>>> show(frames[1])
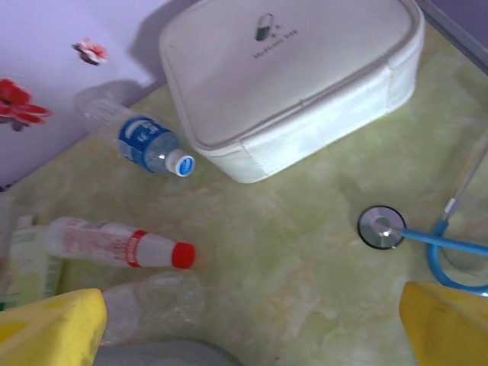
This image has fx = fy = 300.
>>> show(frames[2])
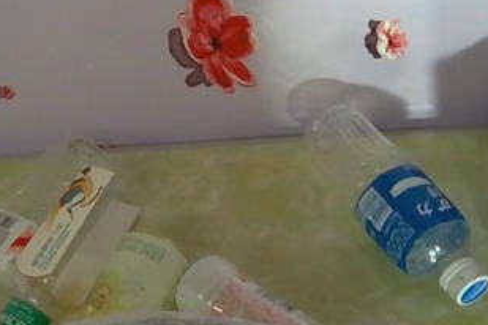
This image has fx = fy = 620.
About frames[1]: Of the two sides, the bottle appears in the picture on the left.
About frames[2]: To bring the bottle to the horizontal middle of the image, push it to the left.
